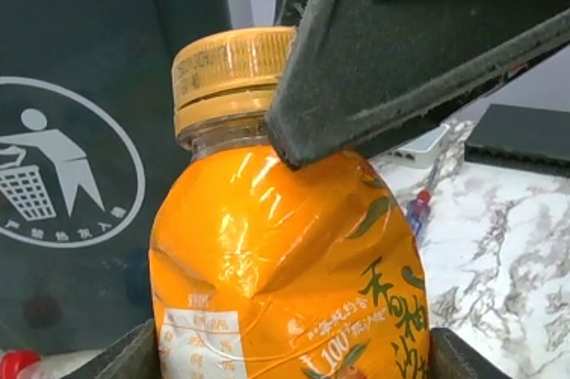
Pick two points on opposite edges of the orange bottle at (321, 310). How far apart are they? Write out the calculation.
True size: about 5.9 cm
Endpoints: (158, 331), (425, 298)
Size in pixels = sqrt((425 - 158)^2 + (331 - 298)^2) = 269 px
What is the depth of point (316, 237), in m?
0.116
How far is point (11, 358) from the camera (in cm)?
46.5
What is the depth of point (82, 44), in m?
0.329
